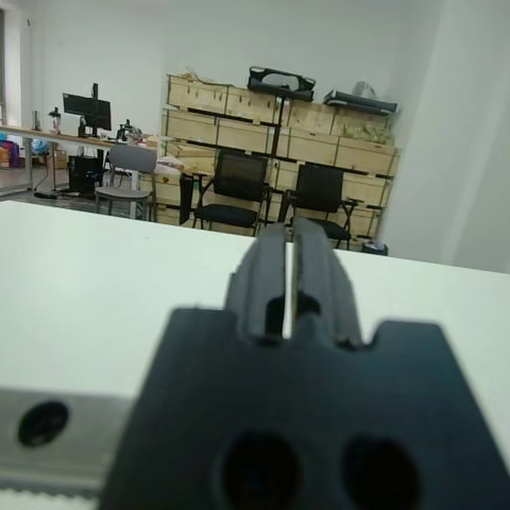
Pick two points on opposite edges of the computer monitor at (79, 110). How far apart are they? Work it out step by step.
True size: about 42.6 cm
Edges: (64, 107), (109, 116)
Size in pixels = sqrt((109 - 64)^2 + (116 - 107)^2) = 46 px
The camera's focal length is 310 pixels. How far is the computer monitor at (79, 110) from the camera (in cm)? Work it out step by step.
Depth = focal length * true size / size in pixels = 310 * 42.6 / 46 = 287.1 cm
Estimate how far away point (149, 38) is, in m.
3.26
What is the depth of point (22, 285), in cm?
33.1
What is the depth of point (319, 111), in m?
2.90
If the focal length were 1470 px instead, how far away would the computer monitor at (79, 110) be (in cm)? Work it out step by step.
Depth = focal length * true size / size in pixels = 1470 * 42.6 / 46 = 1361.3 cm
